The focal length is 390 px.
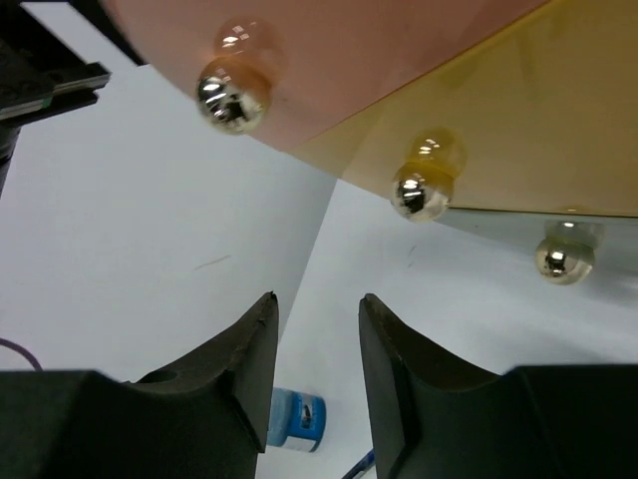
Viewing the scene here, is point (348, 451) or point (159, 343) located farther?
point (159, 343)

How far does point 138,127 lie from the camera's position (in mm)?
712

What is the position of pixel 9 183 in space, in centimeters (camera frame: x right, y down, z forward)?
(-54.5, -10.5, 66.7)

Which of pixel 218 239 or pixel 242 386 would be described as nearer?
pixel 242 386

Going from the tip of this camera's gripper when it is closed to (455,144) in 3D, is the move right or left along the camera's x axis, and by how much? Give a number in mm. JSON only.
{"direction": "right", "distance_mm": 40}

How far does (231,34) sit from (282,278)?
725 mm

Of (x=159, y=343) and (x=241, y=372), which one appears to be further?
(x=159, y=343)

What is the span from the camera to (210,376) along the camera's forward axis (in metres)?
0.072

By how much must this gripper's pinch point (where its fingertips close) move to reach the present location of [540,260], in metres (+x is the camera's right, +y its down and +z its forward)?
(0.098, -0.014, 0.024)

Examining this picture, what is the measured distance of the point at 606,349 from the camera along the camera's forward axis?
0.648ft

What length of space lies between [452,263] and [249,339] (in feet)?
0.902

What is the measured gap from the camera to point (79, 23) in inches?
24.28

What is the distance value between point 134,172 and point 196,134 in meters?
0.135

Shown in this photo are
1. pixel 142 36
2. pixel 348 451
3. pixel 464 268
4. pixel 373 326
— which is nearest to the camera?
pixel 373 326

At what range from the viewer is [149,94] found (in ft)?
2.337

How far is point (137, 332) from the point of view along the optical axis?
752 mm

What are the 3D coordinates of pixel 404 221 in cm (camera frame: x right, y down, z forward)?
(8.8, -2.6, 44.4)

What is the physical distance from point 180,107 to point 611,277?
72.7cm

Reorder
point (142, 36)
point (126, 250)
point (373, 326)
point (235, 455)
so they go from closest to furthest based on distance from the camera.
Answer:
point (235, 455) < point (373, 326) < point (142, 36) < point (126, 250)

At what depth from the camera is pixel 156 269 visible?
749 millimetres

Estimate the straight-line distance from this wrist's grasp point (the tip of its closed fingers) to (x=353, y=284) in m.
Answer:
0.372

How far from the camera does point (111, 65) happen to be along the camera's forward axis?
0.690 metres

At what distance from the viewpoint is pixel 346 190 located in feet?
2.209

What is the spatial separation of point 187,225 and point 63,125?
26.8cm

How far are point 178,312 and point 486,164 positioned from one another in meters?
0.751

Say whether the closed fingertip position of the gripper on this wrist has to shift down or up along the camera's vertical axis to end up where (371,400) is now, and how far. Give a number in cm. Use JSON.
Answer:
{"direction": "down", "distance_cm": 2.5}

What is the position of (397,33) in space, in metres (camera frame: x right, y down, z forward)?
(0.014, -0.041, 0.075)
